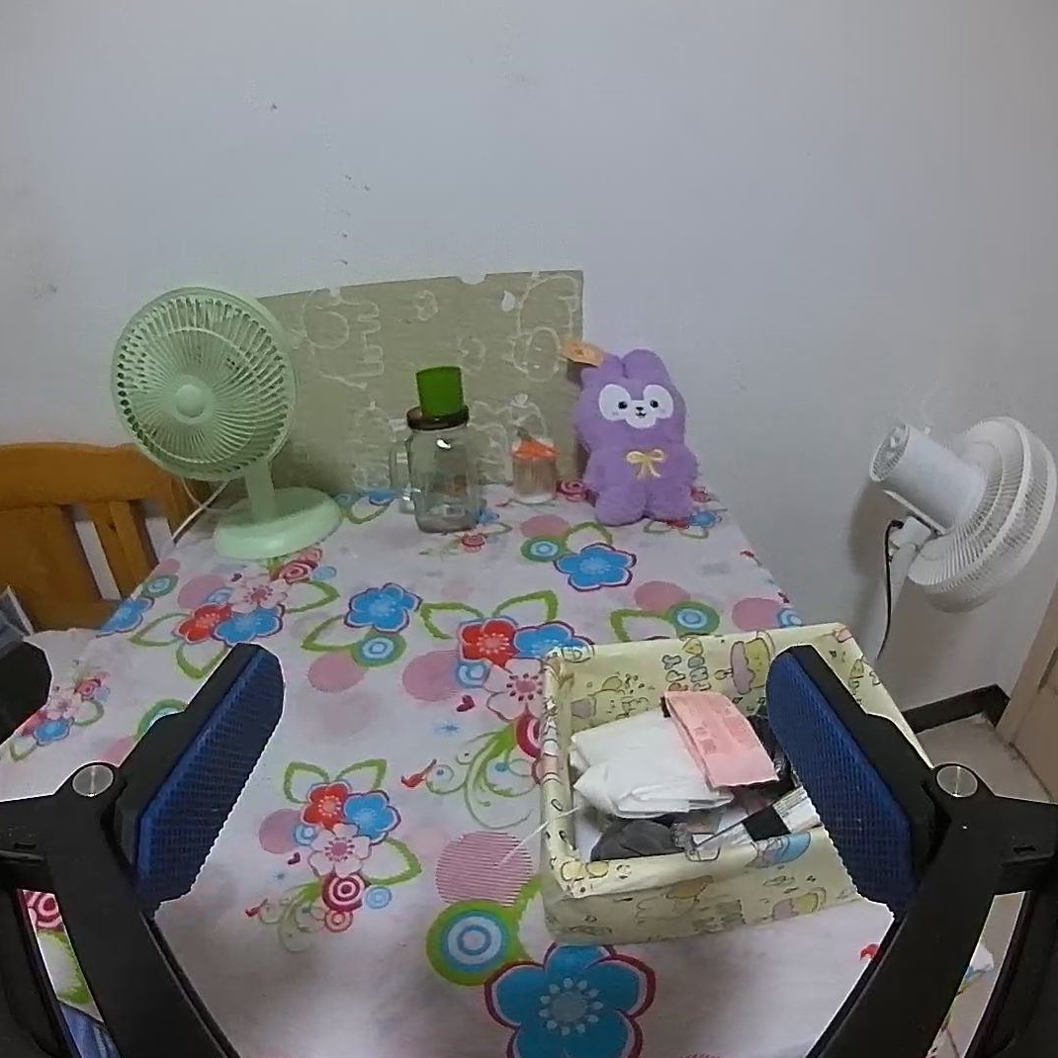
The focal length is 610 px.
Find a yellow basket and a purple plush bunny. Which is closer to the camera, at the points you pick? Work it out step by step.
Yellow basket: pixel (646, 898), depth ≈ 21.7 cm
Purple plush bunny: pixel (629, 415), depth ≈ 71.1 cm
Comparison: 21.7 < 71.1
Closer: yellow basket
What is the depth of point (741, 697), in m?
0.359
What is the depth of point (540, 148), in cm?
68.1
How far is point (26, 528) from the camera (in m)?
0.813
